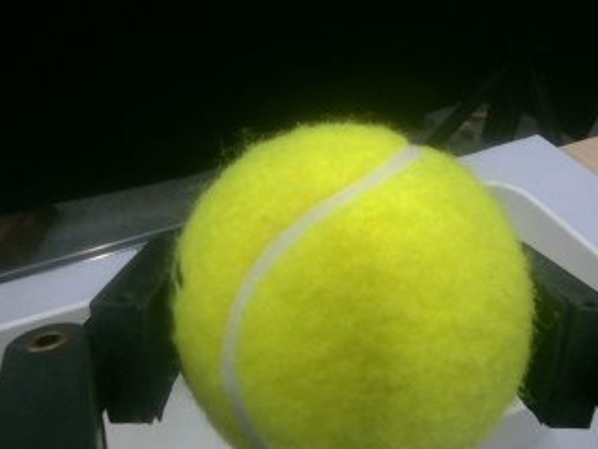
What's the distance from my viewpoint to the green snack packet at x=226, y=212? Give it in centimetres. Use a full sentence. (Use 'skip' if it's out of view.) skip
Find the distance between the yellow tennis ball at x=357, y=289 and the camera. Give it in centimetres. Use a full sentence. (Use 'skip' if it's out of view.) The yellow tennis ball at x=357, y=289 sits 5.7 centimetres from the camera.
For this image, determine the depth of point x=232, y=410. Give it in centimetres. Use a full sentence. The distance between the camera and point x=232, y=410 comes out to 6.2 centimetres.
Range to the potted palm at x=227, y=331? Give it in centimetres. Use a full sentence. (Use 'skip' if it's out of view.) skip
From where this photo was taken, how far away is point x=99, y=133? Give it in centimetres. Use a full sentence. In this image, the depth of point x=99, y=133 is roughly 102.5 centimetres.
